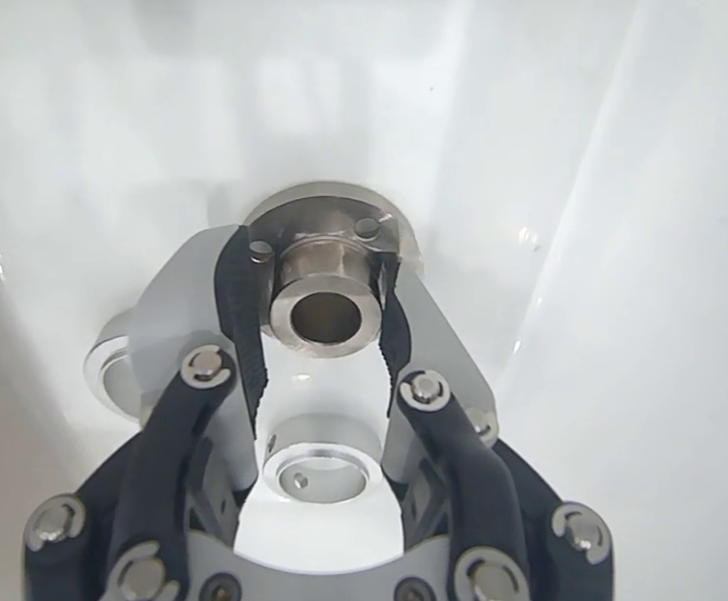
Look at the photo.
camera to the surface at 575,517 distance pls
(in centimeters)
It's 7.7 centimeters away.
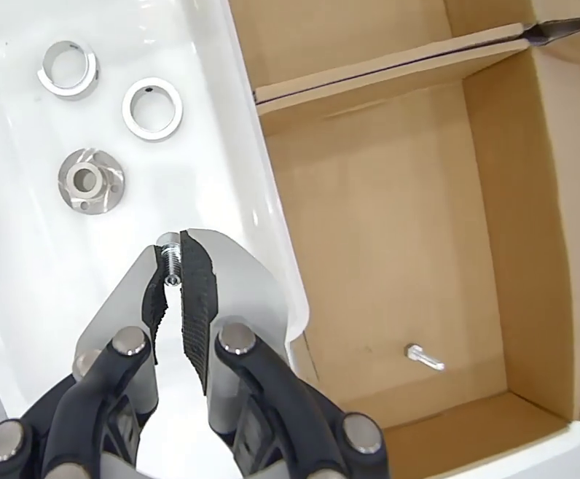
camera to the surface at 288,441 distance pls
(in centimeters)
It's 6.7 centimeters away.
